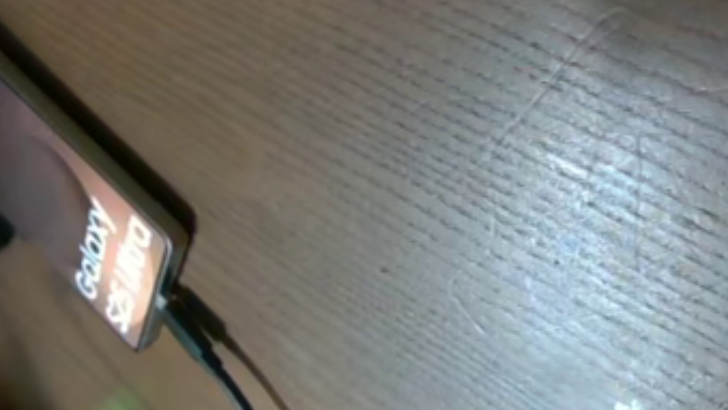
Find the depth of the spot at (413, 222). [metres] Its depth is about 0.177 metres.
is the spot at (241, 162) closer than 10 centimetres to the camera no
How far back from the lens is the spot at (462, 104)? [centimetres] I'd say 15.6 centimetres.
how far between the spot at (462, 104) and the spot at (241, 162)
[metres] Estimated: 0.077 metres.
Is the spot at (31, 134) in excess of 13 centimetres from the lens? yes
